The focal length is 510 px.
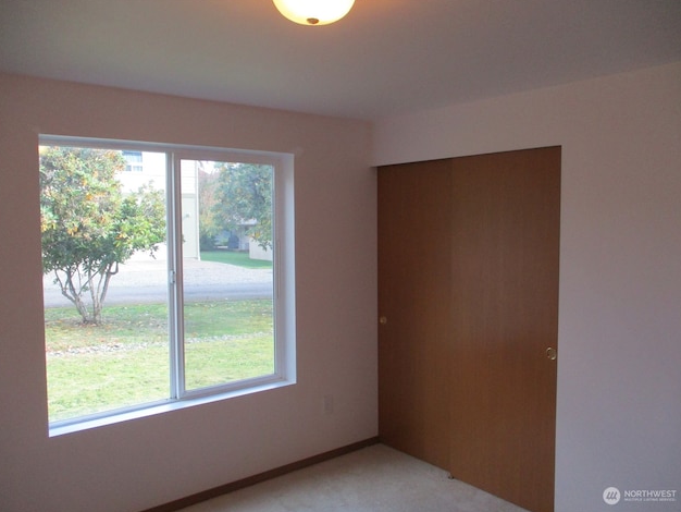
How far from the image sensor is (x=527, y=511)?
3076 millimetres

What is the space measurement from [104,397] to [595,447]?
2.78 meters

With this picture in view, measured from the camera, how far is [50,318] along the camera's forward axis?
9.42 feet

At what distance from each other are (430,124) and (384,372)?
6.27 ft

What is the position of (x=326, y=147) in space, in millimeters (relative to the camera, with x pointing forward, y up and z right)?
(3744, 789, -99)

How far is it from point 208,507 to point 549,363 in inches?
87.9

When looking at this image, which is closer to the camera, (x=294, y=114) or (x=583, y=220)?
(x=583, y=220)

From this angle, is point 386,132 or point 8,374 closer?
point 8,374

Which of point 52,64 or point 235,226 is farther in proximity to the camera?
point 235,226

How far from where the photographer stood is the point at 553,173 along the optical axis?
2.92m

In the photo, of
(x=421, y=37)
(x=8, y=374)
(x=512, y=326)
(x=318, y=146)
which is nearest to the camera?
(x=421, y=37)

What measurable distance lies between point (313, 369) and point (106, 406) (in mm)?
1391

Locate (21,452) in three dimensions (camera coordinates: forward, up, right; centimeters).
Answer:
(265, -101, -164)

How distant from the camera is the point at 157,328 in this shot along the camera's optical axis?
3241 millimetres

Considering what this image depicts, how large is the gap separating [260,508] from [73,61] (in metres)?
2.66

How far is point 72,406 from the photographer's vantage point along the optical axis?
293 cm

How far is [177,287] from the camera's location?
328cm

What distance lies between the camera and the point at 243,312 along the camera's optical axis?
3.58 meters

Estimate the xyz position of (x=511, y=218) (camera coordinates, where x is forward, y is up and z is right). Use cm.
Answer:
(313, 23, 104)

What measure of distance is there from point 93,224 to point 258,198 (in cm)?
110

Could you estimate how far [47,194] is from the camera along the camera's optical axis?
9.21 ft

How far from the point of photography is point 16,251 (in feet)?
8.57

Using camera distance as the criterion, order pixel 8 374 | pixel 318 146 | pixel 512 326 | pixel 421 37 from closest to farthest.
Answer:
pixel 421 37 < pixel 8 374 < pixel 512 326 < pixel 318 146
